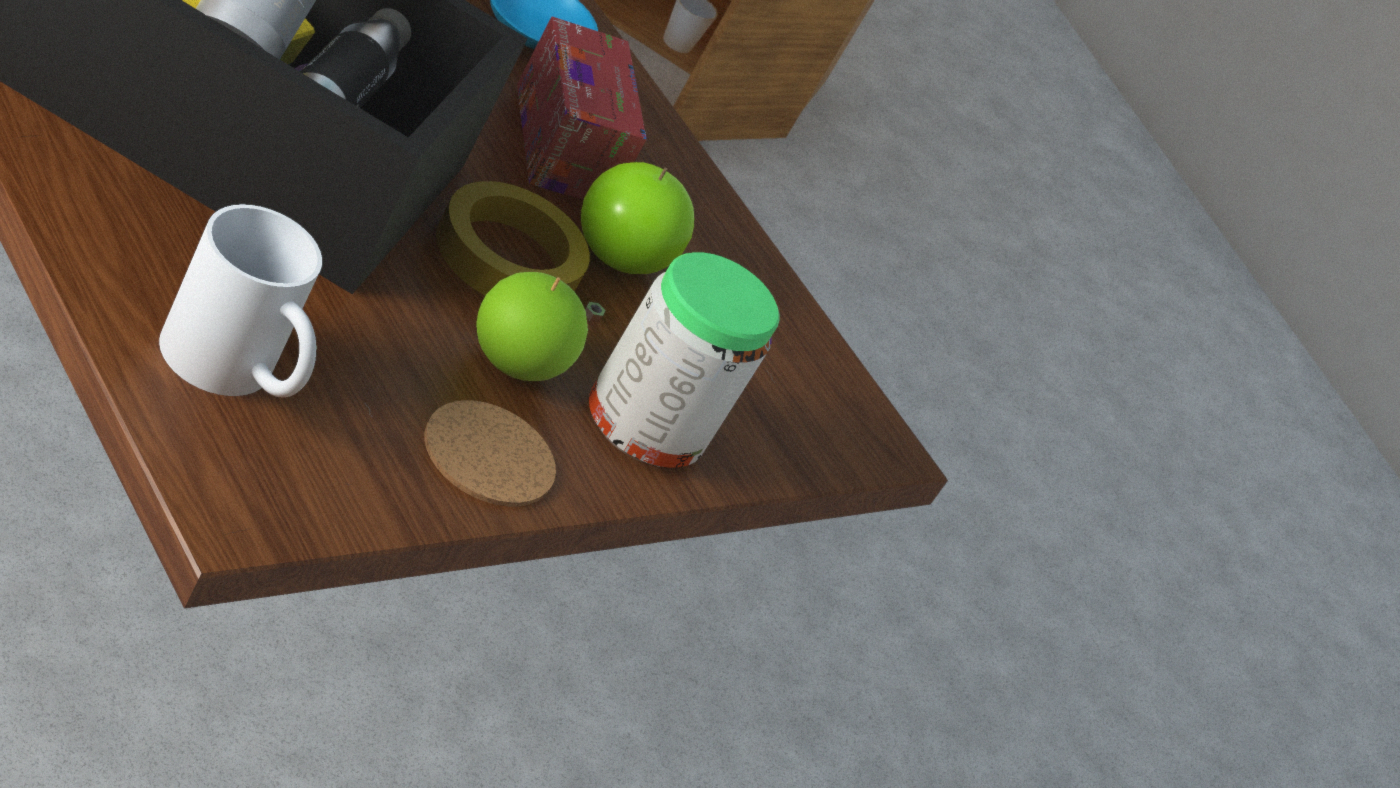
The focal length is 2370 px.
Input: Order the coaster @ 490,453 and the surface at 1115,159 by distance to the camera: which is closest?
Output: the coaster @ 490,453
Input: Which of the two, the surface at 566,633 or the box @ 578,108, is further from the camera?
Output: the surface at 566,633
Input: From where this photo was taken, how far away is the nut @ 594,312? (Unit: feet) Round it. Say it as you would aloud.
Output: five feet
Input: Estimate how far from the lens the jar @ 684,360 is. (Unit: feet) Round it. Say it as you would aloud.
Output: five feet
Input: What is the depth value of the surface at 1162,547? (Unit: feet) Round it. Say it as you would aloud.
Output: eleven feet
